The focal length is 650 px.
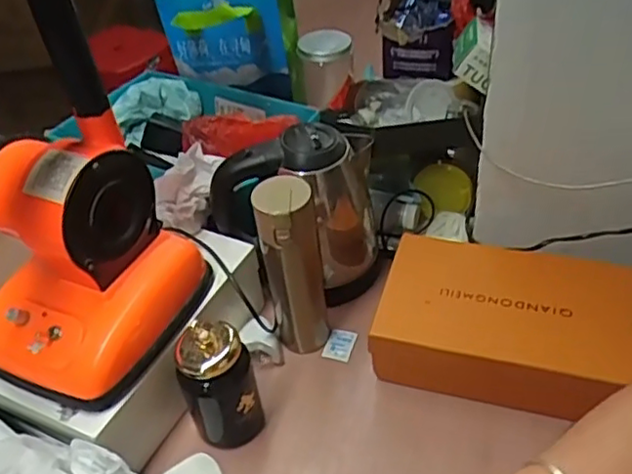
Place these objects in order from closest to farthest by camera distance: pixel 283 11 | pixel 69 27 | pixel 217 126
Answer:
pixel 69 27, pixel 217 126, pixel 283 11

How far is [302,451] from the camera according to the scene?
0.733 metres

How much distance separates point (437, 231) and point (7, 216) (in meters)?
0.574

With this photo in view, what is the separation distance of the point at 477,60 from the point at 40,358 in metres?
0.773

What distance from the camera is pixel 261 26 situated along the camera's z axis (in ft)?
3.340

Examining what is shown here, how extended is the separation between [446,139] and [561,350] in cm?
32.8

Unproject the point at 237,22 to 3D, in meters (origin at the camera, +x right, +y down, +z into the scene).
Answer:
(-0.116, -0.320, 0.981)

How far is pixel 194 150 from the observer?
2.712 ft

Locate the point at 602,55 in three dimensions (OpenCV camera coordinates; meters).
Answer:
(0.280, -0.178, 0.622)

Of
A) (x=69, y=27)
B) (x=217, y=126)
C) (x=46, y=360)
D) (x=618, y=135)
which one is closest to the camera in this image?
(x=69, y=27)

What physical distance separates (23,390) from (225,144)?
40.6cm

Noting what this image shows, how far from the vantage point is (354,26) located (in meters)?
2.275

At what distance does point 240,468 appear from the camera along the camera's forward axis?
72.2cm

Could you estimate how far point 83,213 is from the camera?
62.5 cm

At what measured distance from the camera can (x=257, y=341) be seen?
0.807 meters

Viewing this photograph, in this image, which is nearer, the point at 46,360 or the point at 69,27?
the point at 69,27

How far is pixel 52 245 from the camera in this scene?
639 millimetres

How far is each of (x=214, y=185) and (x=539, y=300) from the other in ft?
1.364

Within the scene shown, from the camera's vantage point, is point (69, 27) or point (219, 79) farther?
point (219, 79)

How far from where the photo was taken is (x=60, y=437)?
672 mm

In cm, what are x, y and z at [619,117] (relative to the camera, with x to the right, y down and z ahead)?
(34.8, -13.7, 72.7)

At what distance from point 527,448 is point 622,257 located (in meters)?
0.267
